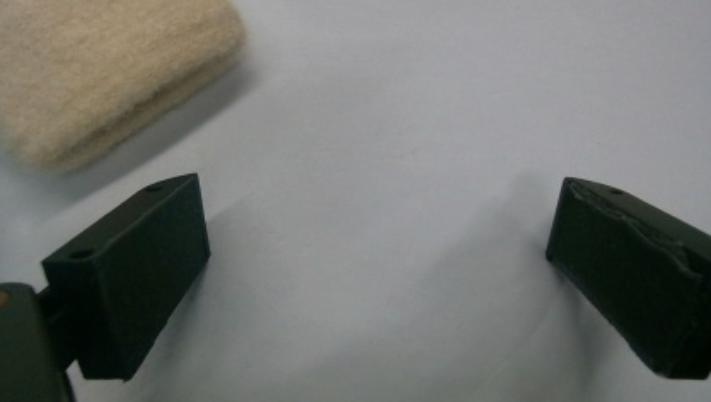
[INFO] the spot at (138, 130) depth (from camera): 4.5 inches
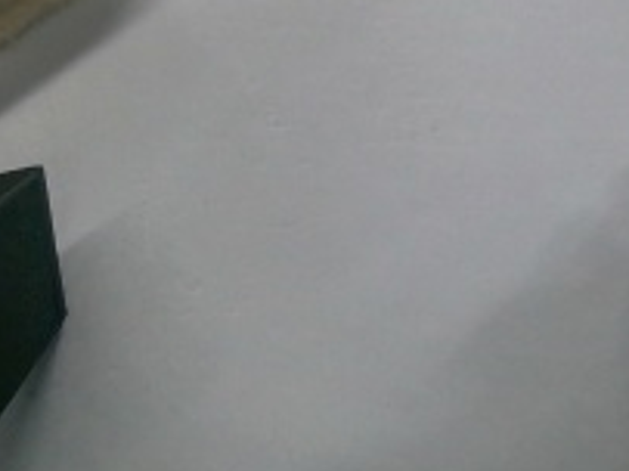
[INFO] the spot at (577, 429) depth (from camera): 3.6 inches
